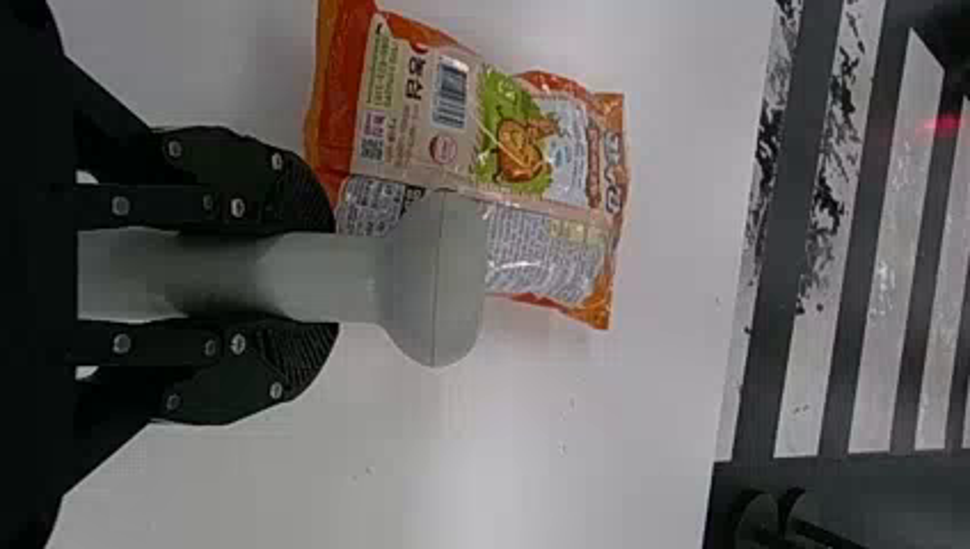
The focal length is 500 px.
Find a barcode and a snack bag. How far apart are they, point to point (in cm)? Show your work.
Barcode: at (454, 76), depth ≈ 25.8 cm
Snack bag: at (426, 122), depth ≈ 24.9 cm
Offset across the image ≈ 2.9 cm
Depth offset = 25.8 − 24.9 = 0.9 cm
Straight-line distance = √(offset across the image² + depth offset²) = √(2.9² + 0.9²) = 3.0 cm
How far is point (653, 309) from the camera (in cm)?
45.2
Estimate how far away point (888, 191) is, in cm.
258.4
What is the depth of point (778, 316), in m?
2.04
